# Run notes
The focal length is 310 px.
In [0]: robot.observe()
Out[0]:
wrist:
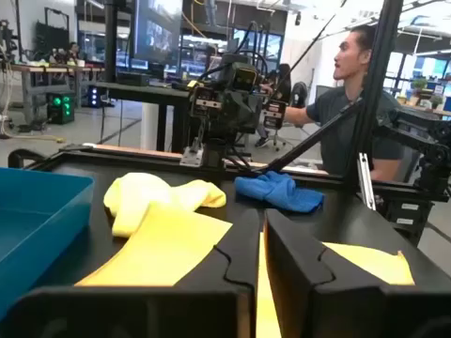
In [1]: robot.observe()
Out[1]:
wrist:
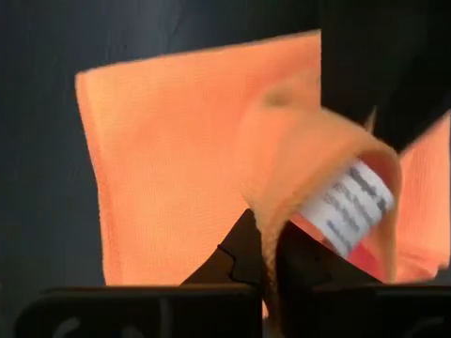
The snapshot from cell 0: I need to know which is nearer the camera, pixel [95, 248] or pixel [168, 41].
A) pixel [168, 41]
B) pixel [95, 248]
B)
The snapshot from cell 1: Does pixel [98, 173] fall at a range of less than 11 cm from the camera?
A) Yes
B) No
B)
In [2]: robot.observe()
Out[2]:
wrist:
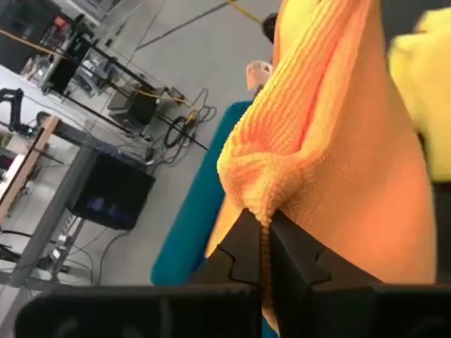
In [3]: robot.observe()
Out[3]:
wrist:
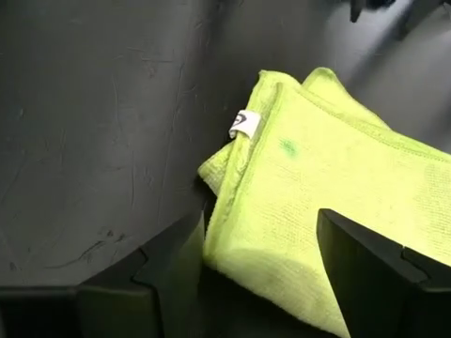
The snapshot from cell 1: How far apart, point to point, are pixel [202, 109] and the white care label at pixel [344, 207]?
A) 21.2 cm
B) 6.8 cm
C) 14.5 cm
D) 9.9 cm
D)
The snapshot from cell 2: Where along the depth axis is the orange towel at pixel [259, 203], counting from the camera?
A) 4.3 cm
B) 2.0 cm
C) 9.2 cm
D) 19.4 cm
C)
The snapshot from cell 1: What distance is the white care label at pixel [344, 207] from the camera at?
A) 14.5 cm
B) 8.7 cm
B)
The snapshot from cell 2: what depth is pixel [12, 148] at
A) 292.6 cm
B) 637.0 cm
A)
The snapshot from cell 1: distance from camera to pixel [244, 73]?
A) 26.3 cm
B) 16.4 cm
B)
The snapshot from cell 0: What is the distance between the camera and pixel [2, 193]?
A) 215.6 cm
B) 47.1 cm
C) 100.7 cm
B)
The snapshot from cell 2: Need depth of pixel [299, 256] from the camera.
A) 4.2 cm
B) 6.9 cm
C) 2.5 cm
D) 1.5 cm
B)
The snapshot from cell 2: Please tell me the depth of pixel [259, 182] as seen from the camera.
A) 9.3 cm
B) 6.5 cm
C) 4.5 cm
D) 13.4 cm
A)
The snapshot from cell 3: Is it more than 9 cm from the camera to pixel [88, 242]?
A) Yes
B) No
A)
